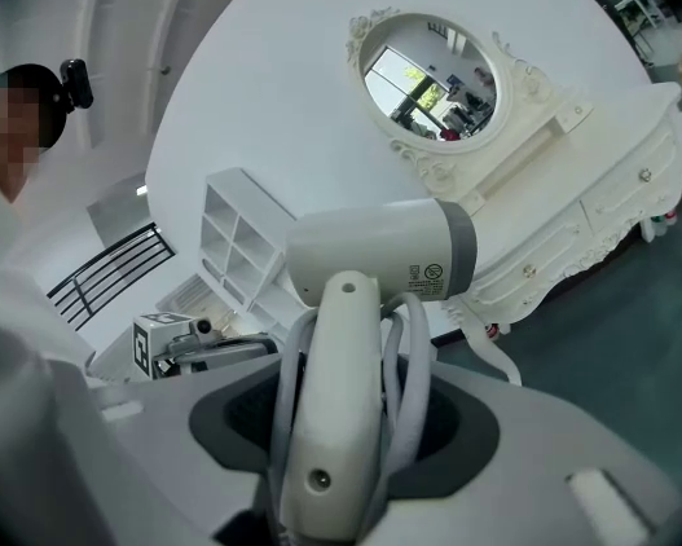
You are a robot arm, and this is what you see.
Operator: Report the point-to-point distance between the point at (224,277) and the hair dryer located at (379,254).
Robot: ~173.3 cm
Operator: Give the depth of the point at (280,128) relative to the camera.
Robot: ~88.6 cm
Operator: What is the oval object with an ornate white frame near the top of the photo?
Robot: It is a mirror.
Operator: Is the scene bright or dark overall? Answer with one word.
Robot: Bright
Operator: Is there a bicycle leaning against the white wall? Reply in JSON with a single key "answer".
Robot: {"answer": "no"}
Operator: Does the point at (290,123) appear closer to the camera than the point at (469,149) in this picture? (Y/N)
Robot: N
Operator: In this image, is the hair dryer located at (379,254) over 5 cm away from the camera? (Y/N)
Robot: Y
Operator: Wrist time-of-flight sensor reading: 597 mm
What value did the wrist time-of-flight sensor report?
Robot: The wrist time-of-flight sensor reported 597 mm.
